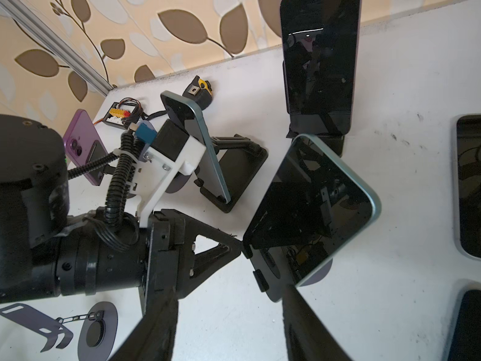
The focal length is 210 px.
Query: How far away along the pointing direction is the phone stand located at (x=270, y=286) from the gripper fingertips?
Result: about 7.3 cm
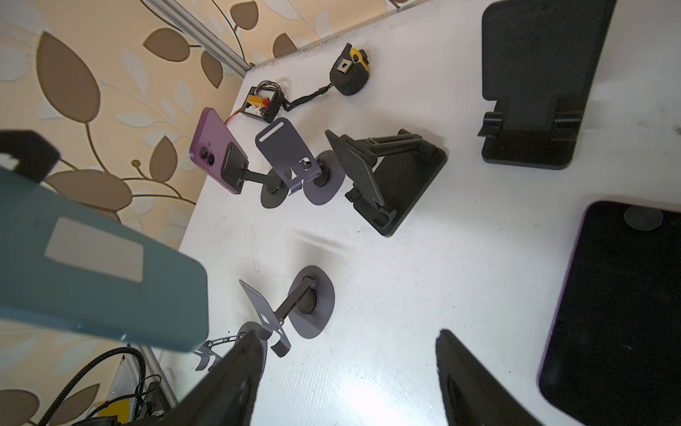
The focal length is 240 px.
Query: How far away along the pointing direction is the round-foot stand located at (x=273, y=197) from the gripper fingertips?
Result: about 34.0 cm
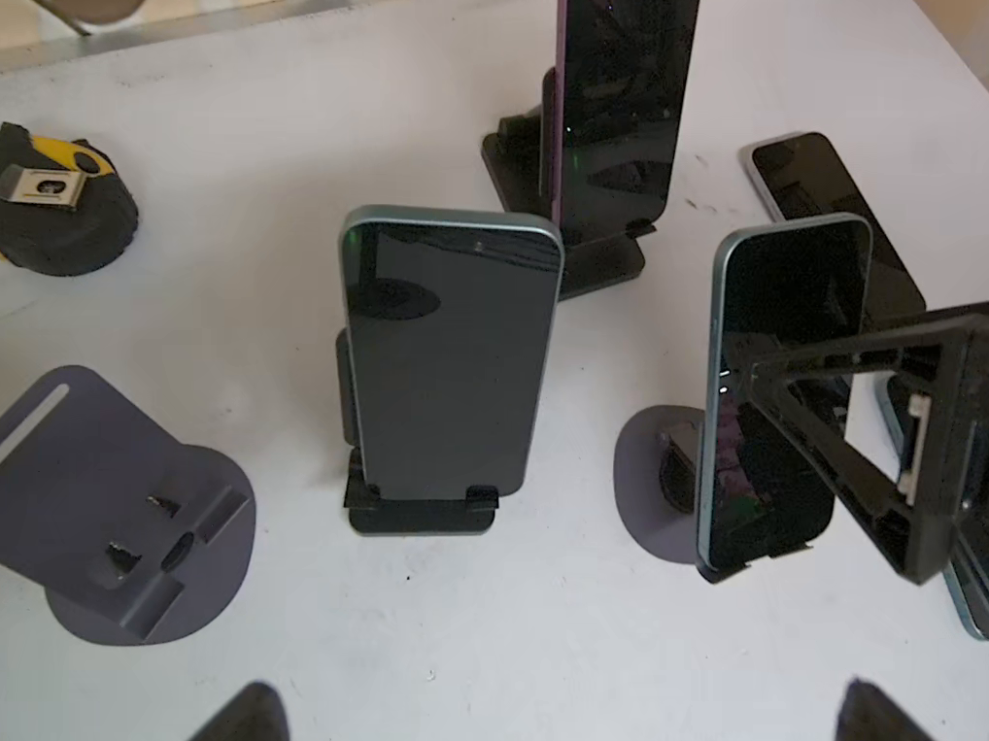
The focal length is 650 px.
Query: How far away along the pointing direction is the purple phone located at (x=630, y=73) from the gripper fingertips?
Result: about 26.8 cm
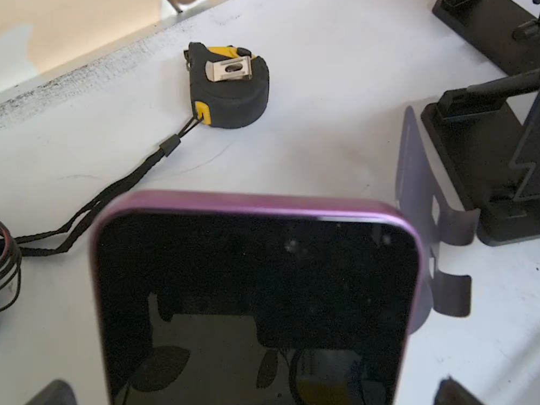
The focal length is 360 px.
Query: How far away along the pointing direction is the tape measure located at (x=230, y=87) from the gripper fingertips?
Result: about 21.2 cm
